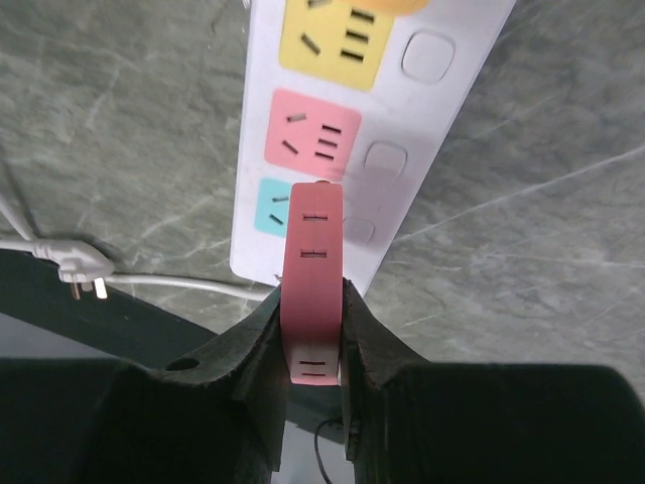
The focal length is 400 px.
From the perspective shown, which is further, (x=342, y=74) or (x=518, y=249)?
(x=518, y=249)

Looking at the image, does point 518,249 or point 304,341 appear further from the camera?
point 518,249

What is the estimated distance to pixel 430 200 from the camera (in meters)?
0.206

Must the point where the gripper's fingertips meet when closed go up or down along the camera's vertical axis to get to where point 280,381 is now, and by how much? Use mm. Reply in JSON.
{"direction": "down", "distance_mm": 25}

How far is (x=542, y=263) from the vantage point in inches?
8.88

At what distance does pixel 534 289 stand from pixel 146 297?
0.937 feet

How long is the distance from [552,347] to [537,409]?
29.4cm

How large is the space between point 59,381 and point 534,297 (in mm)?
262

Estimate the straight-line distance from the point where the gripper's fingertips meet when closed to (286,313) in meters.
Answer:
0.044

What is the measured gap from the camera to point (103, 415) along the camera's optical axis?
37 millimetres

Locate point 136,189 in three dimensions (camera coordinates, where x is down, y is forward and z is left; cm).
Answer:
(-3.0, 23.5, 11.5)

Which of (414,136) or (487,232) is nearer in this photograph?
(414,136)

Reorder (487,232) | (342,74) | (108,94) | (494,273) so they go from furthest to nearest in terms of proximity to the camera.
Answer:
(494,273)
(487,232)
(108,94)
(342,74)

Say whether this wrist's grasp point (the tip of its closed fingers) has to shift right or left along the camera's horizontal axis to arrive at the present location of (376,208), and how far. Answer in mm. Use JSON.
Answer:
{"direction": "right", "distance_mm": 26}

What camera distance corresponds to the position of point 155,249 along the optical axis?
27.4cm

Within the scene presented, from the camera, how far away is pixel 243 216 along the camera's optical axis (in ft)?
0.636

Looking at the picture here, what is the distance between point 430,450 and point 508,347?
0.956ft

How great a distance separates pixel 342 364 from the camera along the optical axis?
0.117 m

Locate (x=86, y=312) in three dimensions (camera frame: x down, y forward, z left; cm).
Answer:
(6.4, 34.8, 21.6)

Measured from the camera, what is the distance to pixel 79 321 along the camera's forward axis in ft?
1.192

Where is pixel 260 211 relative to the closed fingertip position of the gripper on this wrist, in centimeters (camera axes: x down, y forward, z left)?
(-3.2, 4.1, 2.8)

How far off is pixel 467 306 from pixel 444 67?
0.175m

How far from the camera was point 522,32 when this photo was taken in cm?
14.5

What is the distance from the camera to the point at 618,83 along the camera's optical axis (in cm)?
15.2

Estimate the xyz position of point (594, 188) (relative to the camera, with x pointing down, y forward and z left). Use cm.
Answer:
(-2.5, 18.6, -12.5)

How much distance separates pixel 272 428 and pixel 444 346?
8.70 inches

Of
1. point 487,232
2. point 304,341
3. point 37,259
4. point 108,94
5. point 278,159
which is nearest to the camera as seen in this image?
point 304,341
